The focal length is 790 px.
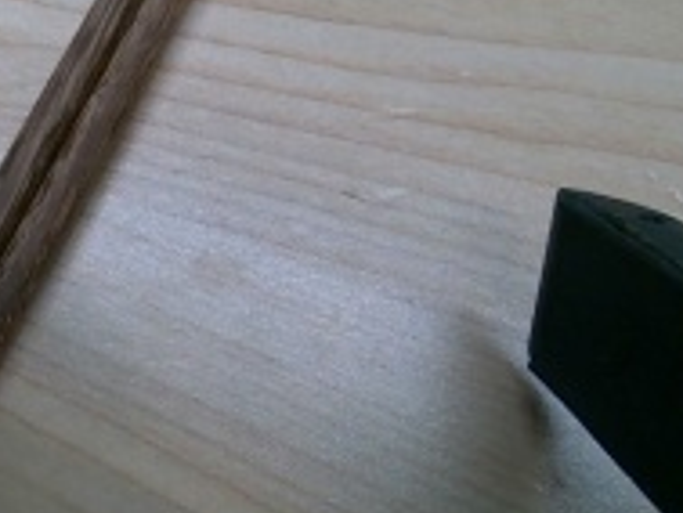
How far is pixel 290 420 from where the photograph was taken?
0.346 feet

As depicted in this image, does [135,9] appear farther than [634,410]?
Yes

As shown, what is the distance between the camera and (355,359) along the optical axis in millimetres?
111

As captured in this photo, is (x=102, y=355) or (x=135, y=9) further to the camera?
(x=135, y=9)

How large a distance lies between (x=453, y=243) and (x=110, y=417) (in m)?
0.055

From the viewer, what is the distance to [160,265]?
0.111 meters

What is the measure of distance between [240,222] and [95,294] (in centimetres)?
2.4

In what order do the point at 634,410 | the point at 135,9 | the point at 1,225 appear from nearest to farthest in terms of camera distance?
the point at 634,410, the point at 1,225, the point at 135,9

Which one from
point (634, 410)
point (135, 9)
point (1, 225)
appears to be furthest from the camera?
point (135, 9)

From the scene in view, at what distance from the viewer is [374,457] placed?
0.106m

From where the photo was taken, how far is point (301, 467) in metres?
0.103

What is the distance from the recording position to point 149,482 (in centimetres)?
9.9

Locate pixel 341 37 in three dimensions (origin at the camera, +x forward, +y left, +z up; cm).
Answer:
(13.4, 0.0, 3.7)

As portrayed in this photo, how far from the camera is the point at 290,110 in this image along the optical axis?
0.414 feet

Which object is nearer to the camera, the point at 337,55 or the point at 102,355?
the point at 102,355

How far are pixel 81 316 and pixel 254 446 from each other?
2.9 centimetres

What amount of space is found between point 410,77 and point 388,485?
65 mm

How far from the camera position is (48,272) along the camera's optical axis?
0.107 metres

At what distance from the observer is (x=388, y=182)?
0.405 ft

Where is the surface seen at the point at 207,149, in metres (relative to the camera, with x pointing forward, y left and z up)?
(0.121, 0.021, 0.017)

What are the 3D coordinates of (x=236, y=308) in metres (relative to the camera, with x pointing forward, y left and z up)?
(0.111, 0.015, -0.007)

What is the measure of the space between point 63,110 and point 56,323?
34mm
